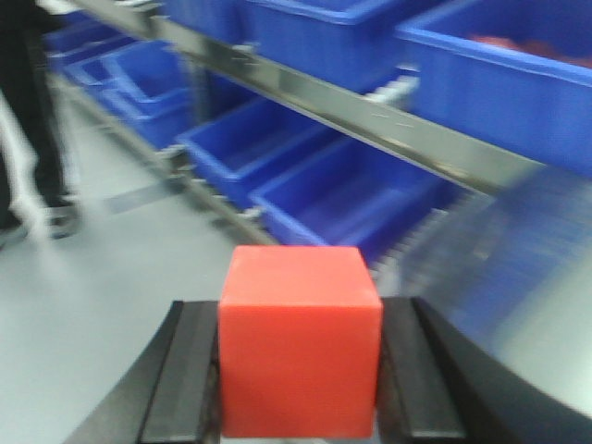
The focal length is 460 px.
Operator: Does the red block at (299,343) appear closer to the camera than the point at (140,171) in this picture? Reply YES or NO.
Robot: YES
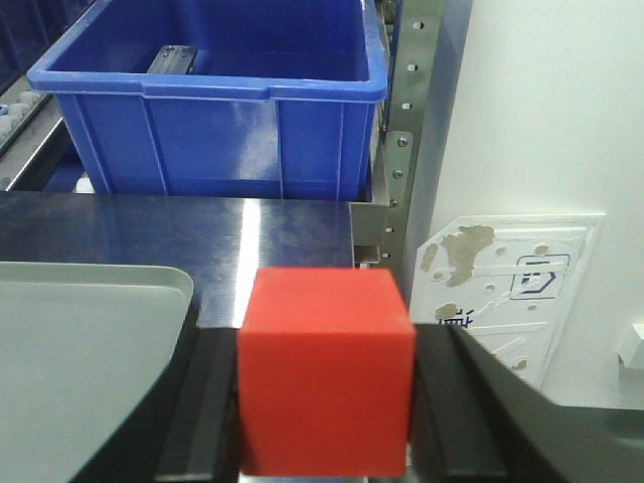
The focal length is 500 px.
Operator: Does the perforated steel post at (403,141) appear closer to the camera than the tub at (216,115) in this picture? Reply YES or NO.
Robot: NO
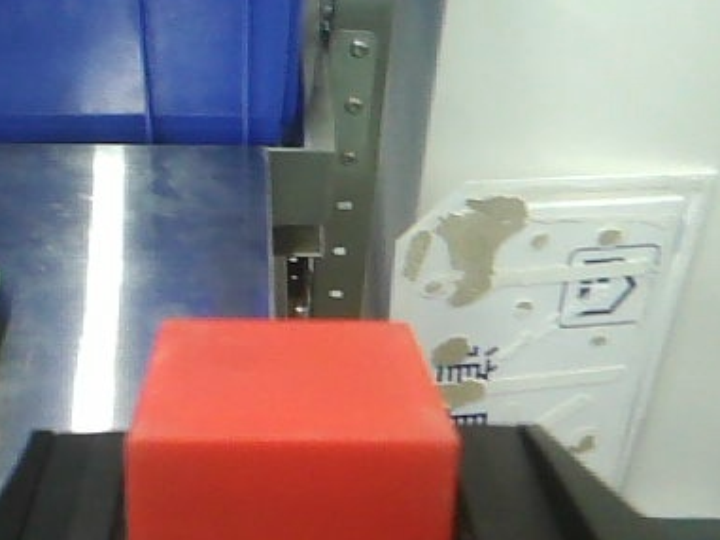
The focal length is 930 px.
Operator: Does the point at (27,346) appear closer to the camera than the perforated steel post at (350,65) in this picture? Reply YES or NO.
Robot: YES
